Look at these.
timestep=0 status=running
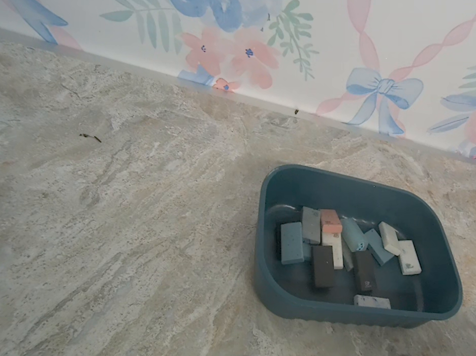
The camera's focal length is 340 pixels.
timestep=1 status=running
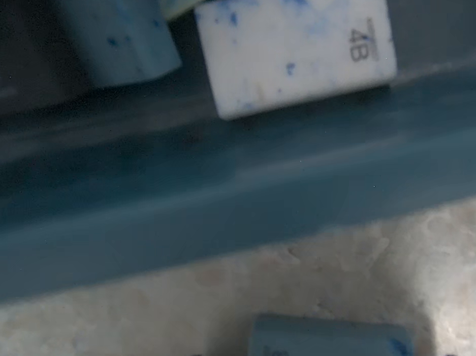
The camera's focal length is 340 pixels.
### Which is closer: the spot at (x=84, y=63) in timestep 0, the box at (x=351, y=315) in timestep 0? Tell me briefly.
Closer: the box at (x=351, y=315) in timestep 0

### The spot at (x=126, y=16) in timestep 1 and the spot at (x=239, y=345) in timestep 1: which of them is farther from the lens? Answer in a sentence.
That would be the spot at (x=239, y=345) in timestep 1.

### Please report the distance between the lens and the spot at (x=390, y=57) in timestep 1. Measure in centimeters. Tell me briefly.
Around 7.5 cm.

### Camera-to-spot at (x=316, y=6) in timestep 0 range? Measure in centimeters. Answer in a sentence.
The camera is 48.3 cm from the spot at (x=316, y=6) in timestep 0.

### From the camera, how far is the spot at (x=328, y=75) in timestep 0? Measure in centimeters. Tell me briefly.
Roughly 55.7 cm.

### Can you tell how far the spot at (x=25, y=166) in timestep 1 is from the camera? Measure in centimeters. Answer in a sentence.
The camera is 10.3 cm from the spot at (x=25, y=166) in timestep 1.

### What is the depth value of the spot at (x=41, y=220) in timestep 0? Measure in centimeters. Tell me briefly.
About 38.3 cm from the camera.

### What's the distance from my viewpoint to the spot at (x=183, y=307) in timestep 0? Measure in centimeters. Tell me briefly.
35.3 cm from the camera.

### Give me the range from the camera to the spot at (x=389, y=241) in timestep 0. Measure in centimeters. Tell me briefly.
Roughly 41.9 cm from the viewpoint.

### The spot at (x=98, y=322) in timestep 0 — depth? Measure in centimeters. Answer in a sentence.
The depth is 33.5 cm.

